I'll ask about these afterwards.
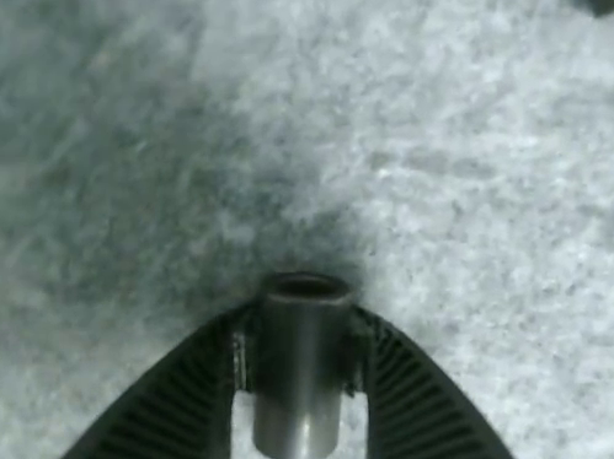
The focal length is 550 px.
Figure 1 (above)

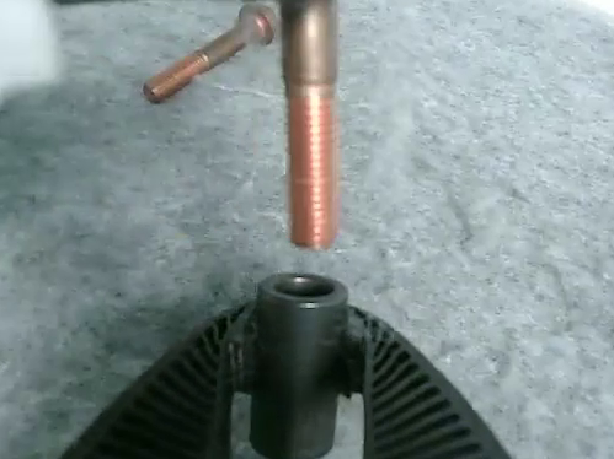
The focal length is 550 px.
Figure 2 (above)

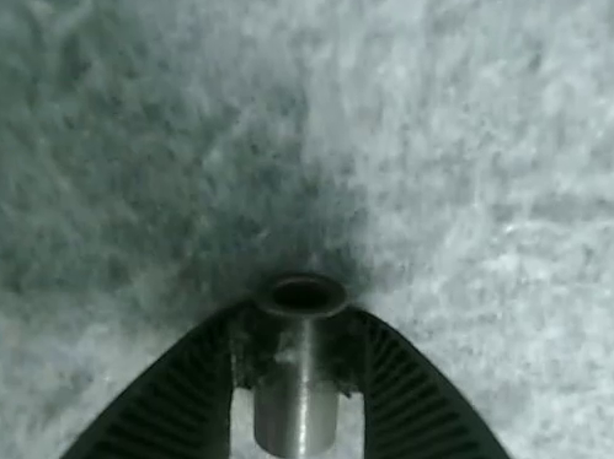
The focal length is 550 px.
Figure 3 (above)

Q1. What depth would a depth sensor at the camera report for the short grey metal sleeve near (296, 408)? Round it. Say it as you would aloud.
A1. Ten centimetres.

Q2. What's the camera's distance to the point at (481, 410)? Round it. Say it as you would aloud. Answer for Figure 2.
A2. Sixteen centimetres.

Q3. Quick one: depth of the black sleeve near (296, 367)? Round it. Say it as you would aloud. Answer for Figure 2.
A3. Ten centimetres.

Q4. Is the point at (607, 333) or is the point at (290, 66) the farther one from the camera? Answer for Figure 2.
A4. The point at (607, 333).

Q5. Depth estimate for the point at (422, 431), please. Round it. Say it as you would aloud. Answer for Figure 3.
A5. Nine centimetres.

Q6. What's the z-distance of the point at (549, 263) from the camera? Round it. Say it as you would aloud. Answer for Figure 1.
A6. Twelve centimetres.

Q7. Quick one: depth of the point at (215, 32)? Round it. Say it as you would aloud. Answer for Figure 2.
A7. Twenty-six centimetres.

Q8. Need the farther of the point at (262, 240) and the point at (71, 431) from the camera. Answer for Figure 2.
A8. The point at (262, 240).

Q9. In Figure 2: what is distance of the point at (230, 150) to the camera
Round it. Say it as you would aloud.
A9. Twenty-one centimetres.

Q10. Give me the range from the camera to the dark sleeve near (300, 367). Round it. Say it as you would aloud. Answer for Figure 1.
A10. Ten centimetres.

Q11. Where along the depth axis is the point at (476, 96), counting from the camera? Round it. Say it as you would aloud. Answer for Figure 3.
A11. Eleven centimetres.

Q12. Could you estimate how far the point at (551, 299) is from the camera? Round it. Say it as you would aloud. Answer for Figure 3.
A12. Twelve centimetres.

